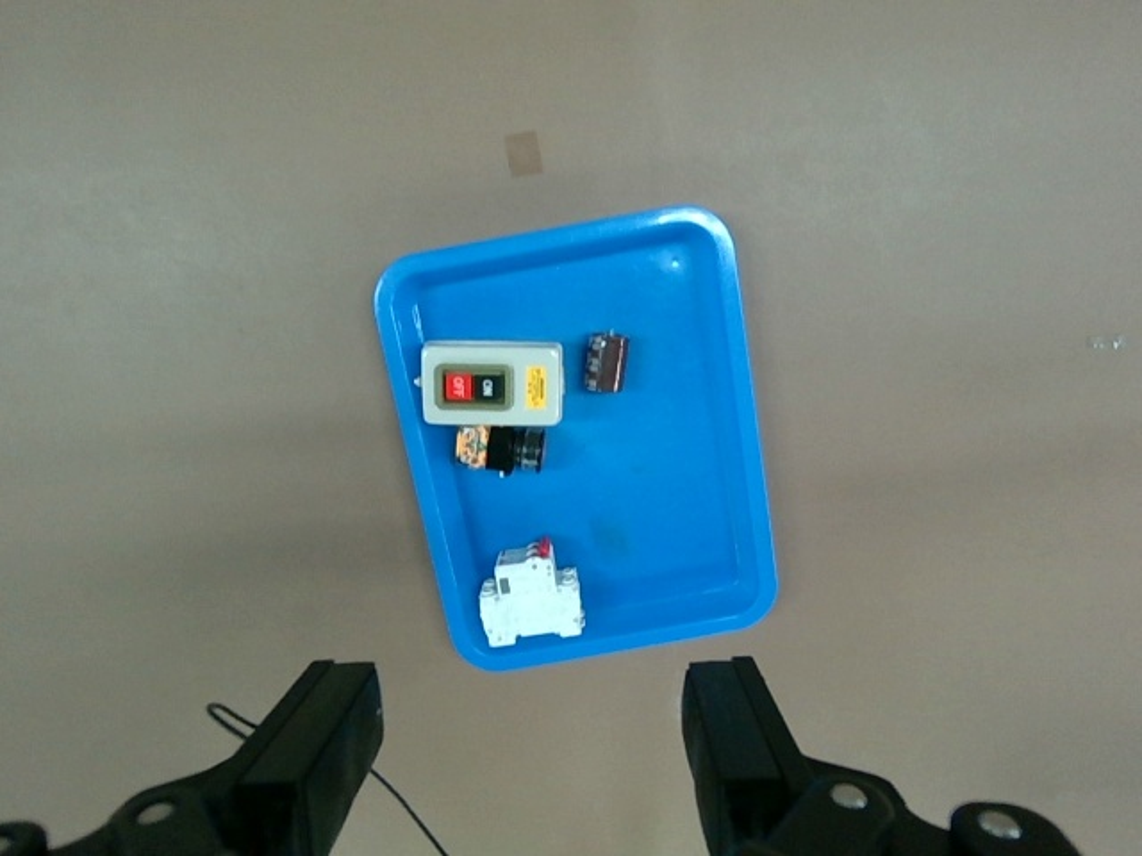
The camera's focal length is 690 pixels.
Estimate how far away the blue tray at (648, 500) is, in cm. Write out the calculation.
Physical size ~ 33.0 cm
Edges: (545, 230), (621, 649)
Size in pixels = sqrt((621 - 545)**2 + (649 - 230)**2) = 426 px
Depth = focal length * physical size / size in pixels = 690 * 33.0 / 426 = 53.5 cm
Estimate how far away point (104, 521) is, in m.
0.555
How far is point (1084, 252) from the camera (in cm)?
52.5
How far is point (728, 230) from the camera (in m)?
0.518
